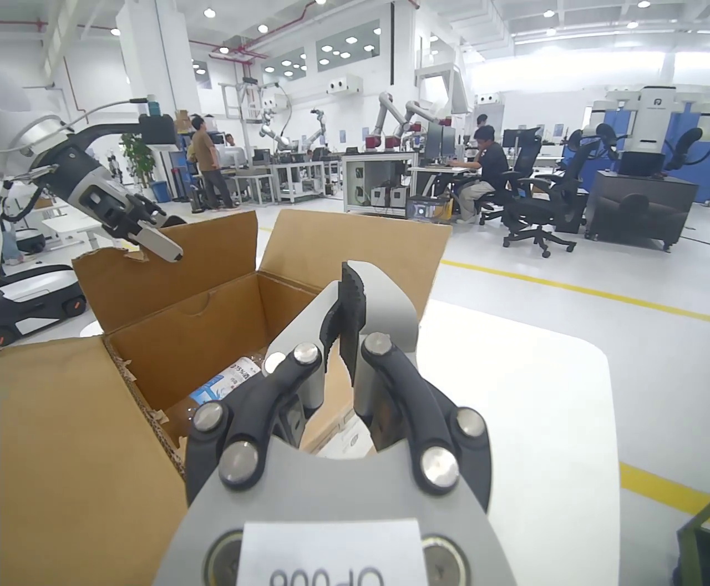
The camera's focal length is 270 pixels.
- What's the z-distance of the spot at pixel (138, 316) from the camera?
- 1.1 feet.
- From where this photo was taken, how far away is the spot at pixel (558, 451)?
- 1.0 feet.
- is the spot at pixel (410, 41) closer than 8.4 feet to the camera
- No.
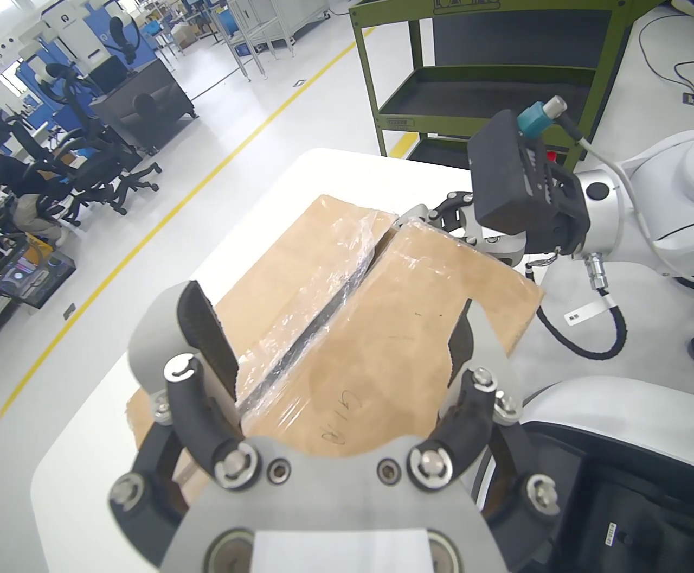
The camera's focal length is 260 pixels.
- What's the z-distance of the spot at pixel (201, 413) from the camera?
- 0.2 feet.
- From where this photo was taken, how far away is the spot at pixel (547, 496)?
- 0.2 feet.
- is the spot at pixel (371, 356) closer than 0.33 feet to the camera
- No.
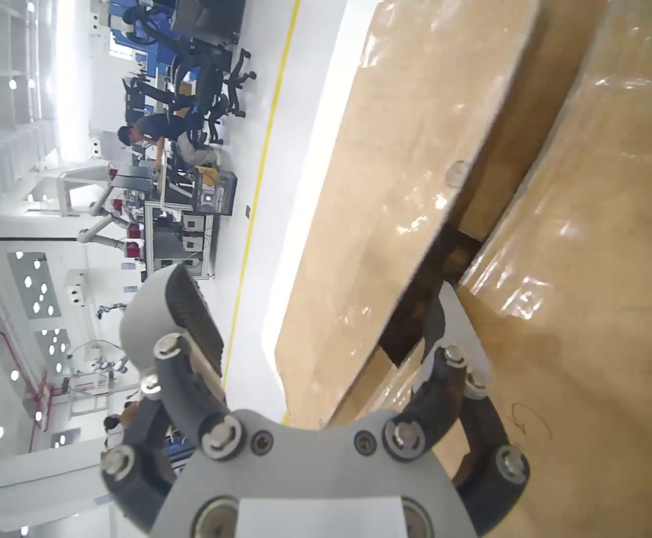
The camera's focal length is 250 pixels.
- What's the z-distance of the spot at pixel (210, 253) from the camera?
- 12.2 feet.
- From where this photo was taken, how far away is the spot at pixel (183, 123)?
- 8.9 feet.
- is the spot at pixel (215, 133) closer than 6.9 feet to the camera
- No.
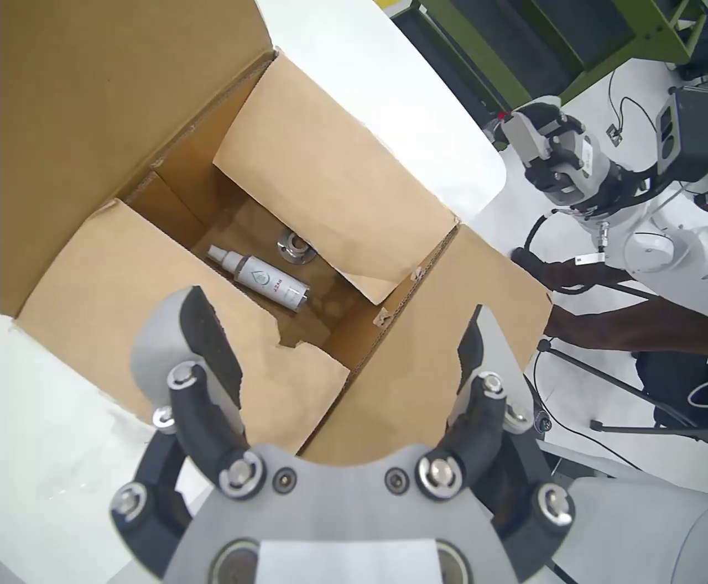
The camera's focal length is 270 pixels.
- What's the z-distance of the spot at pixel (125, 429) from the camera?
- 1.0 feet.
- From where this photo was taken, how far away is the spot at pixel (338, 374)?
- 0.7 feet.
- is the spot at pixel (88, 146) closer than 1 foot to the camera
- Yes.
